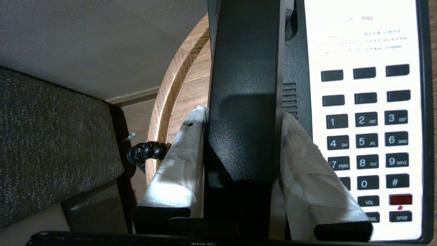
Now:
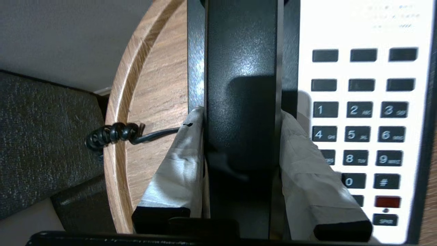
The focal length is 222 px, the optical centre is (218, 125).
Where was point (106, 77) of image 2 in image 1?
[120, 86]
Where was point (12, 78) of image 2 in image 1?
[37, 83]
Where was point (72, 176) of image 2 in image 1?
[83, 181]
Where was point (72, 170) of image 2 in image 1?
[84, 175]
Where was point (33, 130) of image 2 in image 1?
[52, 133]
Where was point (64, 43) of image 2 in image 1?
[90, 51]
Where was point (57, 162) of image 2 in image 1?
[71, 166]
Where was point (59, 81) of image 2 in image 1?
[76, 88]
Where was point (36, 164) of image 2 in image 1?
[53, 167]
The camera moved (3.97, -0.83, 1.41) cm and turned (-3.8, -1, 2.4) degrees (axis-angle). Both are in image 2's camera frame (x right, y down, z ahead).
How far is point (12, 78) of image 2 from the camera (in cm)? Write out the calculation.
In image 1: (37, 83)
Lens distortion: small
With the camera's turn undone = (37, 83) rotated by (3.8, 1, -2.4) degrees = (39, 76)
Parallax in x = 39 − 12 = 27 px
Pixels from centre = 39 − 218 = -179 px
Depth = (focal length × move right − pixels from centre × move ahead) / parallax = (222 × 3.97 − (-179) × 1.41) / 27 = (881.34 − (-252.39)) / 27 = 1133.73 / 27 = 42.0 cm
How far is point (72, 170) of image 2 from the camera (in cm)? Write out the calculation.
In image 1: (84, 175)
Lens distortion: small
With the camera's turn undone = (84, 175) rotated by (3.8, 1, -2.4) degrees = (93, 165)
Parallax in x = 93 − 72 = 21 px
Pixels from centre = 93 − 218 = -125 px
Depth = (focal length × move right − pixels from centre × move ahead) / parallax = (222 × 3.97 − (-125) × 1.41) / 21 = (881.34 − (-176.25)) / 21 = 1057.59 / 21 = 50.4 cm
